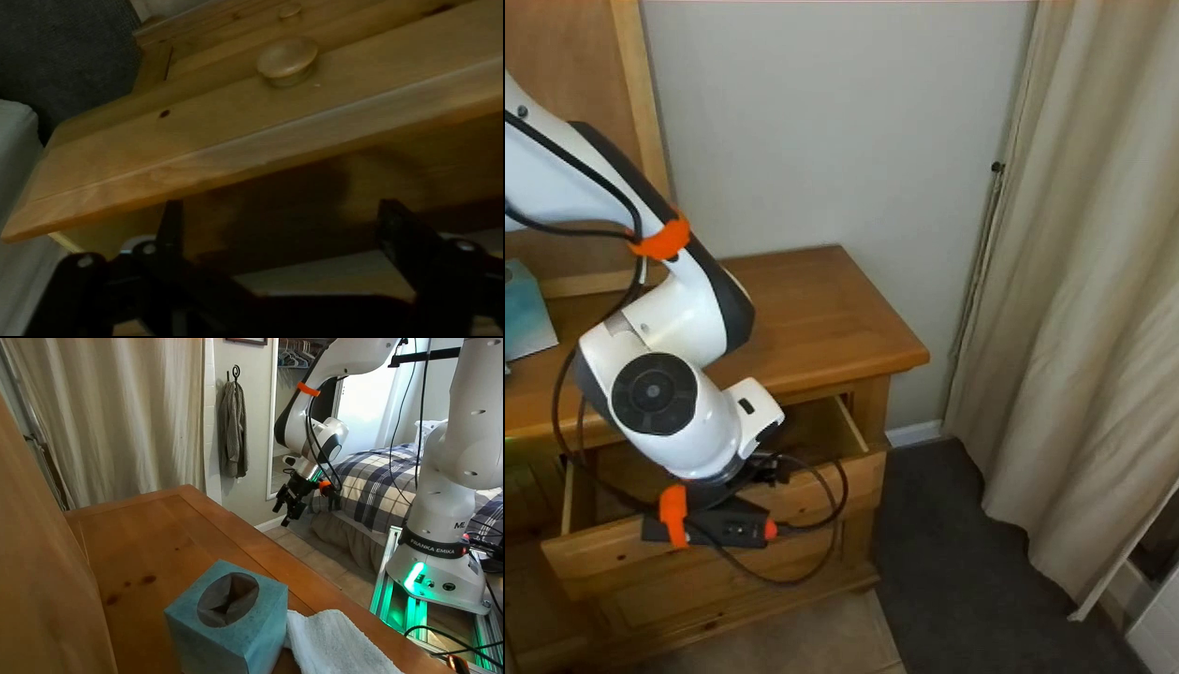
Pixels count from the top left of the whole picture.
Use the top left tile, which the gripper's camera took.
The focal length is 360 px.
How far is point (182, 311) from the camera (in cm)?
9.4
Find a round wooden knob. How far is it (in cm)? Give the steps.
Position in the image: (289, 60)
Opposite edges: (268, 81), (307, 38)
Size in the image = sqrt((307 - 268)^2 + (81 - 38)^2) = 58 px
Real size ≈ 4.3 cm
Distance = focal length * real size / size in the image = 360 * 4.3 / 58 = 26.7 cm
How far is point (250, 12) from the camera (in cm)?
75.2
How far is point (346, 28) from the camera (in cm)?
57.2
